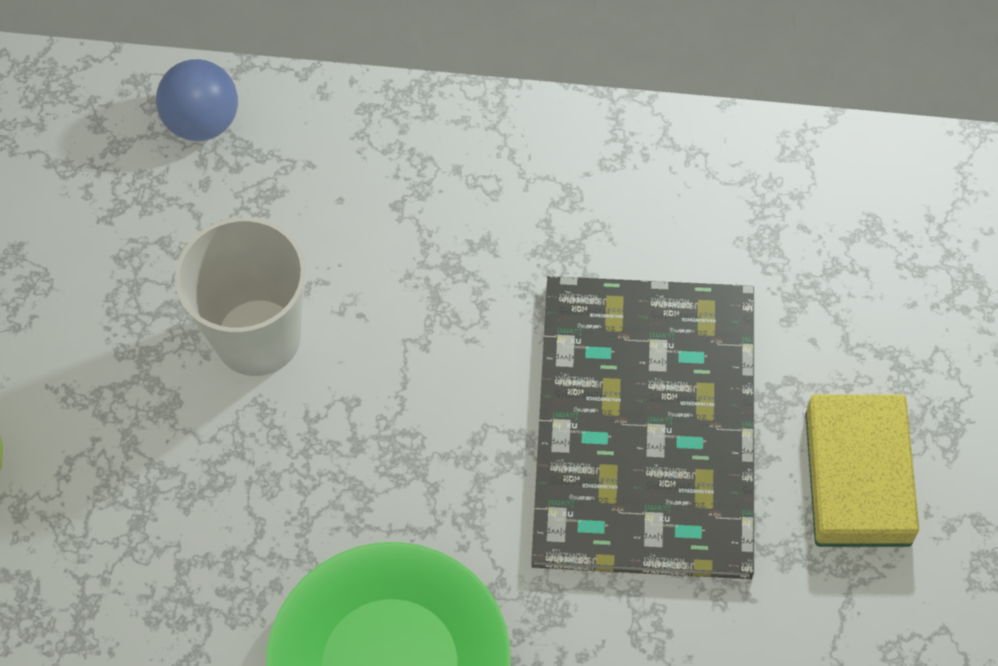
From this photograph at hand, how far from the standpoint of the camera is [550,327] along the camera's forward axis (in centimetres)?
127.5

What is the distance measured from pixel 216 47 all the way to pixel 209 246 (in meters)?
1.183

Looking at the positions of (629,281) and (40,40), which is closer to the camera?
(629,281)

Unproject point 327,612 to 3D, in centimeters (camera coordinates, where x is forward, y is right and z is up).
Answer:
(119.2, -10.6, -17.3)

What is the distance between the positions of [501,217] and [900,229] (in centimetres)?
27.3

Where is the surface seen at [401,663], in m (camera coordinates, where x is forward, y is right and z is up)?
(1.182, -0.060, -0.202)

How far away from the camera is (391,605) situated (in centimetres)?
119.9

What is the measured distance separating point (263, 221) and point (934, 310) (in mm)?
450

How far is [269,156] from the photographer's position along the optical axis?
1352 mm

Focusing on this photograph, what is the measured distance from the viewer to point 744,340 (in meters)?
1.269

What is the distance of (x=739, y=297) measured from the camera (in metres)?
1.283

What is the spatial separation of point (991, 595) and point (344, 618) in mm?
403

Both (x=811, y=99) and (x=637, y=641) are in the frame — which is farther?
(x=811, y=99)

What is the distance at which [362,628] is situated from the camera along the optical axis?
3.911ft

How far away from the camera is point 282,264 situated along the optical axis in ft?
4.102

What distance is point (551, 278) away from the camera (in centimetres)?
129.2

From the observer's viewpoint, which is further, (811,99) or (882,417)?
(811,99)

